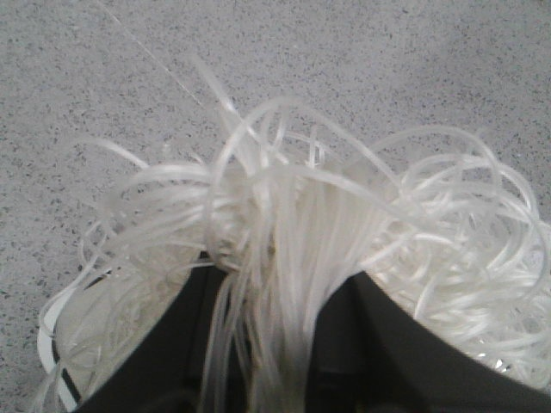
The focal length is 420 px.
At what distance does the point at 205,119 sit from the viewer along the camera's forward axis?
26.1 centimetres

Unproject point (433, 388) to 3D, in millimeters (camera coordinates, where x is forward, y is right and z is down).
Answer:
(62, 23, 29)

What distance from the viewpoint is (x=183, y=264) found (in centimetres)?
13.3

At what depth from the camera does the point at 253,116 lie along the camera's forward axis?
0.847 feet

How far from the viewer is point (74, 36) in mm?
281

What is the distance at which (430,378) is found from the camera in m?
0.065

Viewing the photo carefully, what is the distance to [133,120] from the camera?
9.94 inches

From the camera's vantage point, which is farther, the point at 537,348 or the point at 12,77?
the point at 12,77

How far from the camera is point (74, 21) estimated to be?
0.288m

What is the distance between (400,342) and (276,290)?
0.100 feet

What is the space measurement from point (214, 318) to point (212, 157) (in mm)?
169

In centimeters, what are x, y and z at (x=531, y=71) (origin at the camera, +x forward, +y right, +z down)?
(33.7, 20.2, -9.2)

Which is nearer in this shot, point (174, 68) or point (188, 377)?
point (188, 377)

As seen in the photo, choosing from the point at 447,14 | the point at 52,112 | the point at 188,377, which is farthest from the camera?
the point at 447,14

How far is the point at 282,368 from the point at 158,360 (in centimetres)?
2.9

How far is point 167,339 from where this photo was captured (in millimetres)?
78

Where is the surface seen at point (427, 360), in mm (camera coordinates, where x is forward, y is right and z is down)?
(69, 25, 28)

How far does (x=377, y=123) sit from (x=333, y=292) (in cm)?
20.4

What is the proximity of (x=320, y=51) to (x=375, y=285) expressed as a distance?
0.812 feet

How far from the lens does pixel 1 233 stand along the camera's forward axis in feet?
0.672

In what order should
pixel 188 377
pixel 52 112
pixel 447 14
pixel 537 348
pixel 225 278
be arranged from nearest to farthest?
pixel 188 377 → pixel 225 278 → pixel 537 348 → pixel 52 112 → pixel 447 14

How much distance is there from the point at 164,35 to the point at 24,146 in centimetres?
12.0

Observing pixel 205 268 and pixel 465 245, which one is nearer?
pixel 205 268
